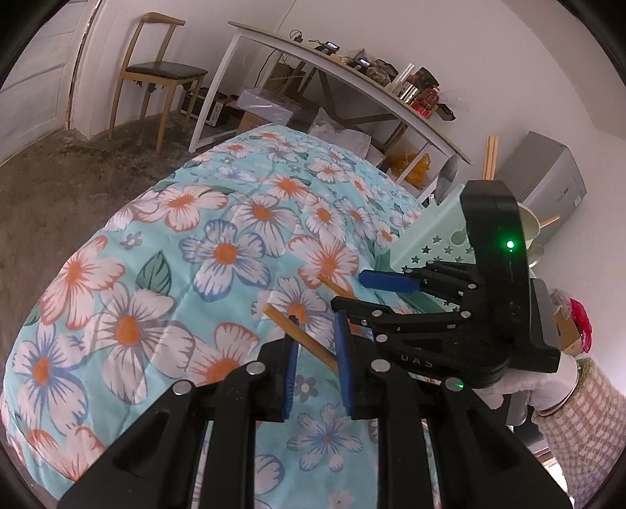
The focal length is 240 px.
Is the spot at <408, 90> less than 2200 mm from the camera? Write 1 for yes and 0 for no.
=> 1
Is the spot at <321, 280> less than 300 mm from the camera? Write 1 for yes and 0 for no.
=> 1
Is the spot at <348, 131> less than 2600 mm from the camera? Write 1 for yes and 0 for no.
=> 1
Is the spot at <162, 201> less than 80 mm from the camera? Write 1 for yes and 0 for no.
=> 0
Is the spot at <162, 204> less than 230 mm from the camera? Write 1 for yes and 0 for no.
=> 1
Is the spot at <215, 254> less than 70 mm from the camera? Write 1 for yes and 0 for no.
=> 0
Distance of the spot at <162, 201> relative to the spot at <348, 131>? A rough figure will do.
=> approximately 1413 mm
